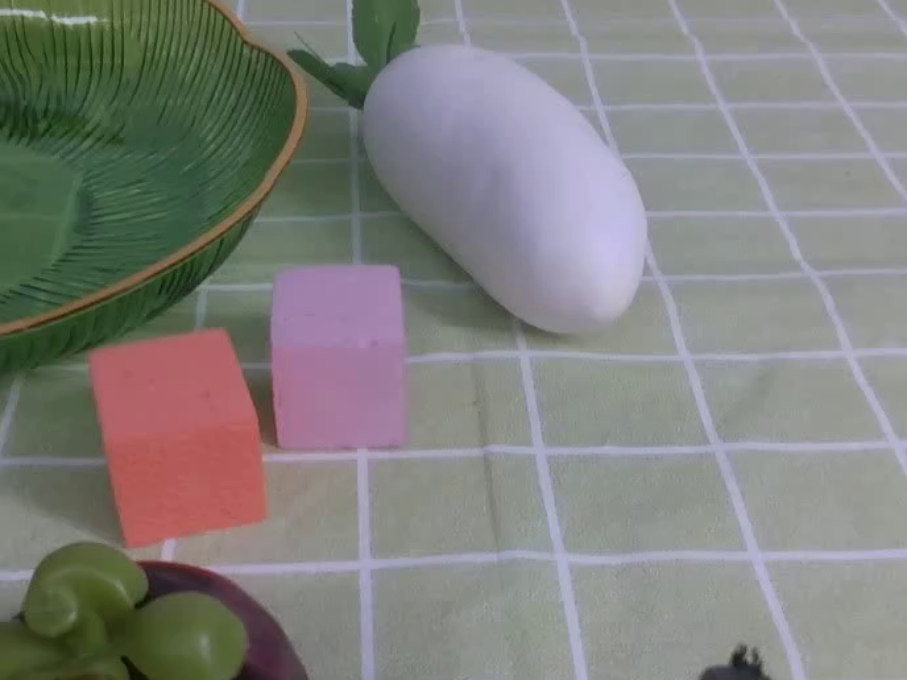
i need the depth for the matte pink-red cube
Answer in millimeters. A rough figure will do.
Roughly 273 millimeters from the viewpoint.
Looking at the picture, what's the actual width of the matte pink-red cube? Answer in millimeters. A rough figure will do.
The matte pink-red cube: about 35 millimeters.
